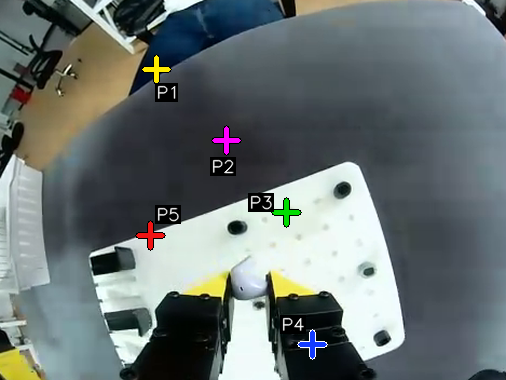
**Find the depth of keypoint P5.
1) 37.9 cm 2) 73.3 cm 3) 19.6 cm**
3) 19.6 cm

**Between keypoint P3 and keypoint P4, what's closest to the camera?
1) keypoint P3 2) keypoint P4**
2) keypoint P4

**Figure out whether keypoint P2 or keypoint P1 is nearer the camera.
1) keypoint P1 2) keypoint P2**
2) keypoint P2

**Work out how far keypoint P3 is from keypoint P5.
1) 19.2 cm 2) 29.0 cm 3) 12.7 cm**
3) 12.7 cm

